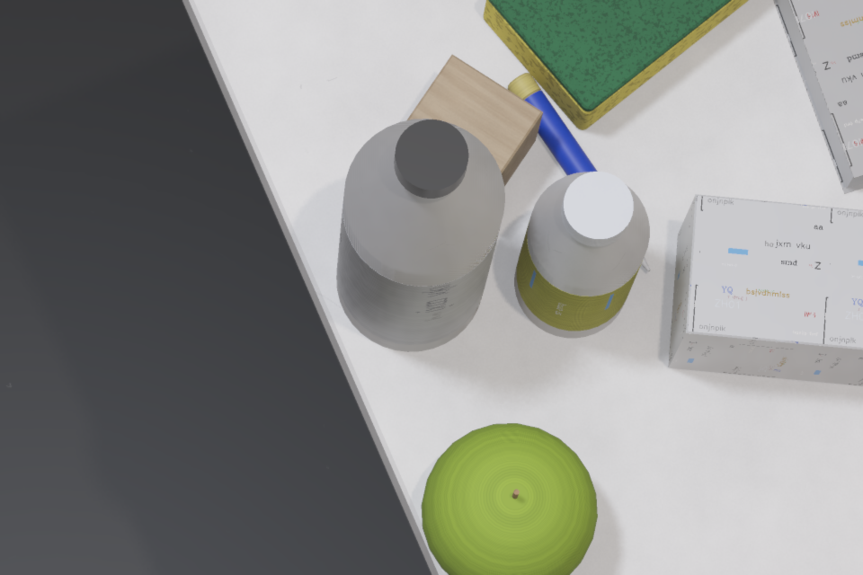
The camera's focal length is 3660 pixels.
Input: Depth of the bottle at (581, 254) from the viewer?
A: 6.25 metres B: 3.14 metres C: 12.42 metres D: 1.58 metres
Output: D
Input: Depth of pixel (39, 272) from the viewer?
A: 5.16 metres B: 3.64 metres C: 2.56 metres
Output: C
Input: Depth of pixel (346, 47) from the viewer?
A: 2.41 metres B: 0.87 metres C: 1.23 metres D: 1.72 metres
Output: D
